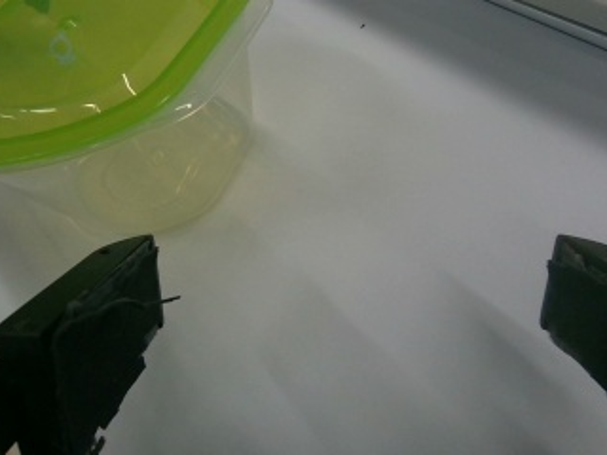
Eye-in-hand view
- Seen from the camera, which is farther off, the surface at [291, 171] or the surface at [287, 283]?
- The surface at [291, 171]
- Seen from the camera, which is farther off, the surface at [416, 76] or the surface at [524, 207]?
- The surface at [416, 76]
- Seen from the camera, which is farther off, the surface at [321, 217] or the surface at [257, 126]?
- The surface at [257, 126]
- I want to know how far the surface at [357, 194] is from the camera. Round it.
- 6 inches
- dist the surface at [291, 171] to the surface at [416, 76]? Round it.
- 3 inches
- what is distance between the surface at [257, 126] and the surface at [321, 217]
Round it.
- 2 inches
